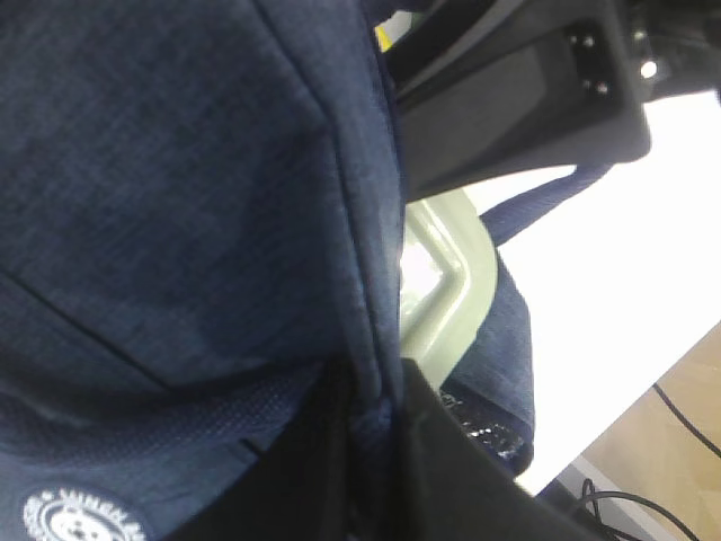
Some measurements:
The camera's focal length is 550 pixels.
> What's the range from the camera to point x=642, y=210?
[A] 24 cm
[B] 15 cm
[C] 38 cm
[C] 38 cm
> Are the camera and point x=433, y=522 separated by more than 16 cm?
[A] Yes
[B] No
[B] No
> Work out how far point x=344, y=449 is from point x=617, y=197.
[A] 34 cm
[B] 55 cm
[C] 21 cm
[A] 34 cm
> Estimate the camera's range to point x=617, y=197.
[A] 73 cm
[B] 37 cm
[B] 37 cm
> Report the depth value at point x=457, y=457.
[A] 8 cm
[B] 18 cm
[A] 8 cm
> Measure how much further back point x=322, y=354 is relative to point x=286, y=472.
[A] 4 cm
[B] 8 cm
[A] 4 cm
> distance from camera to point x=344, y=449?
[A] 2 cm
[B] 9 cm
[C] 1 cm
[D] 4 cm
[B] 9 cm
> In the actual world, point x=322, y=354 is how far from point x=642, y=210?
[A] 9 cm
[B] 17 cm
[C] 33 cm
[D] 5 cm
[C] 33 cm
